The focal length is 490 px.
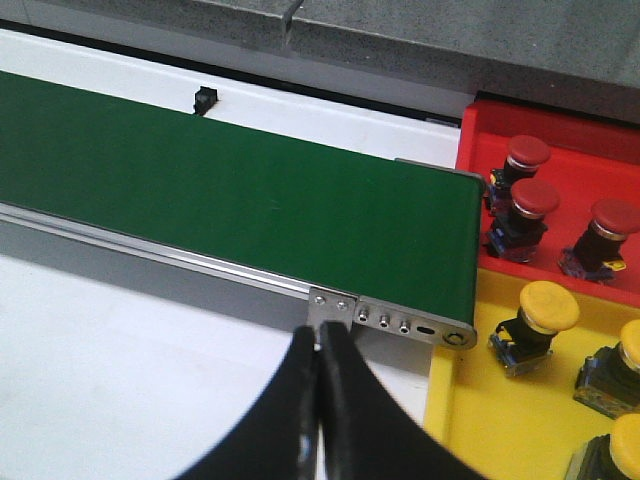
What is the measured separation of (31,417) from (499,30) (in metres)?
0.572

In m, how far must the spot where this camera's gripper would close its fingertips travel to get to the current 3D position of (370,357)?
0.271

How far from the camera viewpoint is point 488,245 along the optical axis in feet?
1.466

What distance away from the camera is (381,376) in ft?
1.202

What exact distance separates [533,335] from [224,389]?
0.711 ft

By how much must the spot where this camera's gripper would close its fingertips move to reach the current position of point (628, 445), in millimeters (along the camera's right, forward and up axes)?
(163, 147, -84)

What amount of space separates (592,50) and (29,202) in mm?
566

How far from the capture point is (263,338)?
382 mm

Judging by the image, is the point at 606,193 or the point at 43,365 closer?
the point at 43,365

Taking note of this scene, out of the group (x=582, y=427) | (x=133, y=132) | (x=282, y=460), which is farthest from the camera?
(x=133, y=132)

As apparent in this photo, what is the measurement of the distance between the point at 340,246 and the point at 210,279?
126 millimetres

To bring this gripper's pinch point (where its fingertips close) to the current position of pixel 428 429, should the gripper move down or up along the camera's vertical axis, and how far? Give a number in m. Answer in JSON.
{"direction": "down", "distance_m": 0.094}

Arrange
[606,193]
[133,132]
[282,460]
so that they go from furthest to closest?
[606,193]
[133,132]
[282,460]

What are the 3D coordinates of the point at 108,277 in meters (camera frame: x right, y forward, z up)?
(-0.174, 0.414, -0.041)

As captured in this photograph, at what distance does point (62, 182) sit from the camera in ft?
1.269

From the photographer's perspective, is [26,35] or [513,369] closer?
[513,369]

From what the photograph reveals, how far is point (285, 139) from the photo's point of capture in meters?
0.436

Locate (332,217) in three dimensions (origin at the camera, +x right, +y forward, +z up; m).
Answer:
(0.012, 0.376, 0.008)

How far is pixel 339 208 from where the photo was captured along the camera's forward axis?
383 millimetres

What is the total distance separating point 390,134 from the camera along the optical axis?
578mm

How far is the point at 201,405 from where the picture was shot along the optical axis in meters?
0.344

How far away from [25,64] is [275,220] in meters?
0.472

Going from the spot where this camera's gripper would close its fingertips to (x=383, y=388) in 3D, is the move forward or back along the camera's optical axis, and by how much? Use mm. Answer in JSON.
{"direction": "back", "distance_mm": 32}

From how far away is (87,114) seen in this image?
0.446 m

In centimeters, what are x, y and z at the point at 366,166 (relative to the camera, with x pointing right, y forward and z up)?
(4.2, 41.8, 5.3)

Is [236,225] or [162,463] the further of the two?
[236,225]

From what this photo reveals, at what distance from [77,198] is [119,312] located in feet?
0.308
